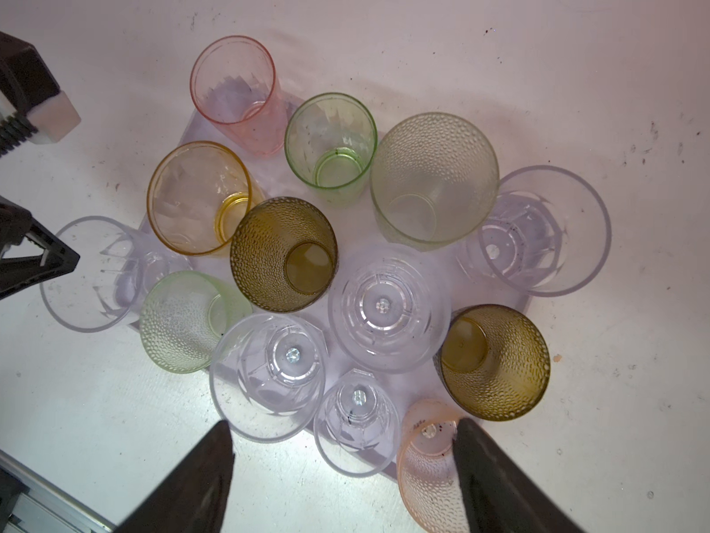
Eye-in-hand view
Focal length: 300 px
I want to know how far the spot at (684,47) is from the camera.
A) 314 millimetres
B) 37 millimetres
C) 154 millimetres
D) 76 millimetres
A
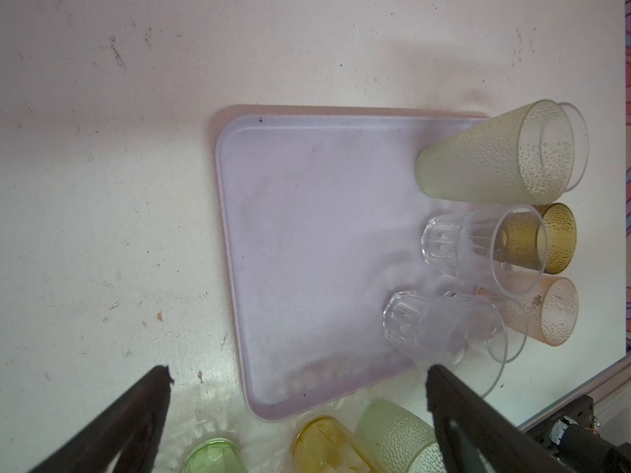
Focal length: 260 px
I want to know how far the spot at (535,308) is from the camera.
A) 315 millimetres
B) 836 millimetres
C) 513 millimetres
A
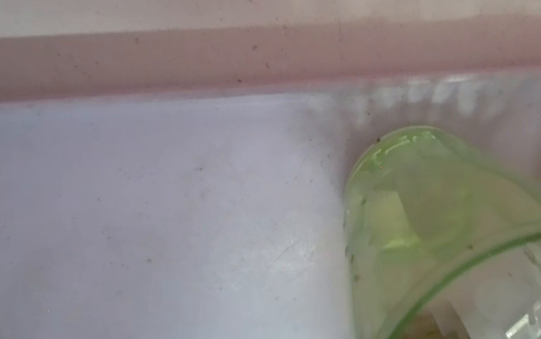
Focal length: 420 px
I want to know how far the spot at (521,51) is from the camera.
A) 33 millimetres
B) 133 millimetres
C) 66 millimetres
B
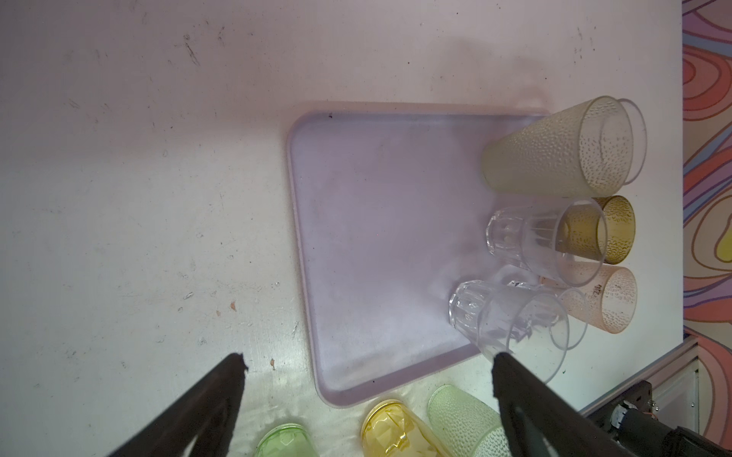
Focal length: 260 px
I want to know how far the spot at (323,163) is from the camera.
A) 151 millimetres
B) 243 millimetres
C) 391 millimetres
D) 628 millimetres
B
